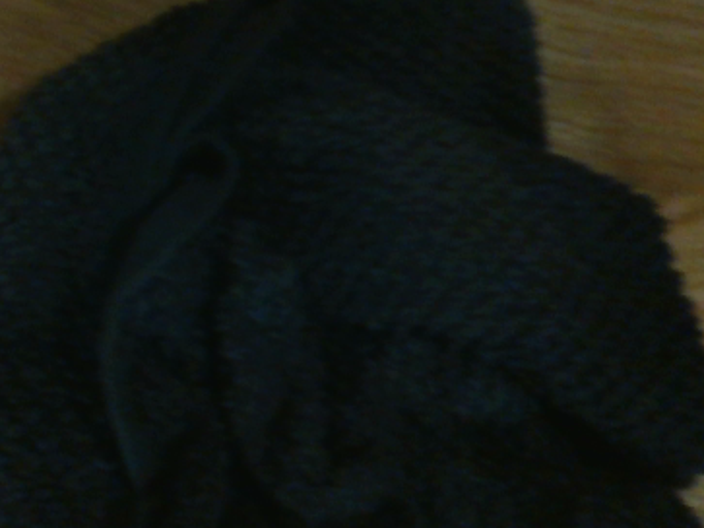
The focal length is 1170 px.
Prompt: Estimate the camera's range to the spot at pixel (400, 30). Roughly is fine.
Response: Around 10 in

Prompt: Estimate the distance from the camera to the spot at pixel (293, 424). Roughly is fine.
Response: Around 9 in

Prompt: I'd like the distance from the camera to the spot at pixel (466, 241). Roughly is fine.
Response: Around 9 in

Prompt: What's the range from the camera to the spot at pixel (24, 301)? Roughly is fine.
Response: Around 9 in

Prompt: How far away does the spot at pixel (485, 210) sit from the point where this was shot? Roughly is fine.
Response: Around 9 in

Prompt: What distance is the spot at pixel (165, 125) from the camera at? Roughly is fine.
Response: Around 9 in

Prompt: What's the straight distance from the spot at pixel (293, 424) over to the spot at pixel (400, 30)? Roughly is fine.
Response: Around 3 in

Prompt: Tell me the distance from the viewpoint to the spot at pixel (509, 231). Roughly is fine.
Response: Around 9 in

